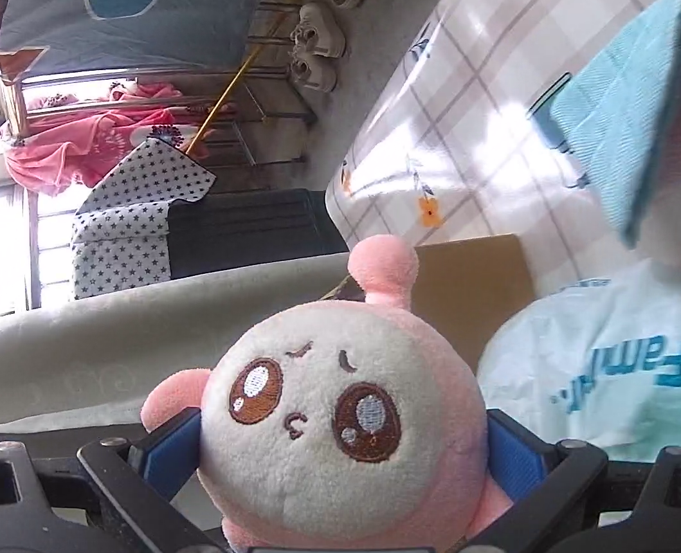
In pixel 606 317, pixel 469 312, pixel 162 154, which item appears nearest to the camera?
pixel 606 317

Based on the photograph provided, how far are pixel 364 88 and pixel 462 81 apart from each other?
99.6 centimetres

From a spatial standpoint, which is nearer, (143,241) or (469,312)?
(469,312)

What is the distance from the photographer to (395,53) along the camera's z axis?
45.15 inches

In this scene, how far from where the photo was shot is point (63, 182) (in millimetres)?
1614

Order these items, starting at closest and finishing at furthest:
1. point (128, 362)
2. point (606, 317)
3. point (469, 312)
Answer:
point (606, 317), point (469, 312), point (128, 362)

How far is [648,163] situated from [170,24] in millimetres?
1514

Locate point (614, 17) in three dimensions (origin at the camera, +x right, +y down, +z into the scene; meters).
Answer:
(0.177, -0.173, 0.244)

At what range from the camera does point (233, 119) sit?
176.5 cm

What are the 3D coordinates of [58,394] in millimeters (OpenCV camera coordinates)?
(-574, 230, 834)

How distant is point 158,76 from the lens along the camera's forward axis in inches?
66.58

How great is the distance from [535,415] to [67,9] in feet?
4.963

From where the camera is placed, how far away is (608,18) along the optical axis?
24.8 centimetres

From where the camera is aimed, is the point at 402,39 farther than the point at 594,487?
Yes

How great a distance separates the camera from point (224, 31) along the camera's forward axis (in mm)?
1409

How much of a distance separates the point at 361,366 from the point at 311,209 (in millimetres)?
1323

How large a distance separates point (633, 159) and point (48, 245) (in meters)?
1.976

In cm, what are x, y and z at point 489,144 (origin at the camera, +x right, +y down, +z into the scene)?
(12.3, -11.1, 37.7)

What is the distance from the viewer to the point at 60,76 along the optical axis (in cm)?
134.1

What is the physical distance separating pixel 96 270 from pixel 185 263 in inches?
9.12

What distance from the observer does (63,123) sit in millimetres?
1551

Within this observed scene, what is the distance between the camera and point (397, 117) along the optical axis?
1.582ft

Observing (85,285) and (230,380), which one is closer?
(230,380)
